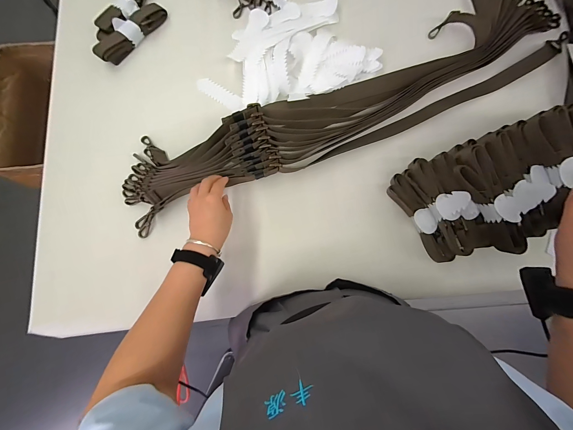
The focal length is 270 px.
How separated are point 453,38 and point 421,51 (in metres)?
0.083

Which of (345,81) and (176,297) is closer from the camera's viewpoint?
(176,297)

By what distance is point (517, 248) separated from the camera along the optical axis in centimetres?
45.3

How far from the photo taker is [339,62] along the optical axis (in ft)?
2.103

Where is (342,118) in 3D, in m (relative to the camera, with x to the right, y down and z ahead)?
(0.129, -0.222, 0.612)

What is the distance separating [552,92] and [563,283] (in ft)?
1.811

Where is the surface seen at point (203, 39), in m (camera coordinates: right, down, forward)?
(-0.214, -0.453, 0.687)

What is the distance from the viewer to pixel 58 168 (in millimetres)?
601

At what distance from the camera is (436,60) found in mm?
639

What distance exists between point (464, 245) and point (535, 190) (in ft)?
0.453

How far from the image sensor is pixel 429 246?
536mm

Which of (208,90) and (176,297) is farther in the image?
(208,90)

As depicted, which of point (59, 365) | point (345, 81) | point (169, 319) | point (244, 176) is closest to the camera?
point (169, 319)

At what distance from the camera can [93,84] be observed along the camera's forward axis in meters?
0.637

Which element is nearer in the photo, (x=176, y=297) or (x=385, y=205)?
(x=176, y=297)

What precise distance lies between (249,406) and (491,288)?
52.4cm

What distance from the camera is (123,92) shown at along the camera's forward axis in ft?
2.157

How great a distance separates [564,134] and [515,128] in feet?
0.220

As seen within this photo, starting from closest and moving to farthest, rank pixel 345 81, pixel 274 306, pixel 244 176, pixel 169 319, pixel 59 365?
pixel 169 319 → pixel 274 306 → pixel 244 176 → pixel 345 81 → pixel 59 365

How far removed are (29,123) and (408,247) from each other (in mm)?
1188

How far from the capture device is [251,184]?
0.583 meters

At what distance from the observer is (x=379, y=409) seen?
189mm

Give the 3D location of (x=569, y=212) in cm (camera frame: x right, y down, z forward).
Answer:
(36.2, -0.4, 34.0)
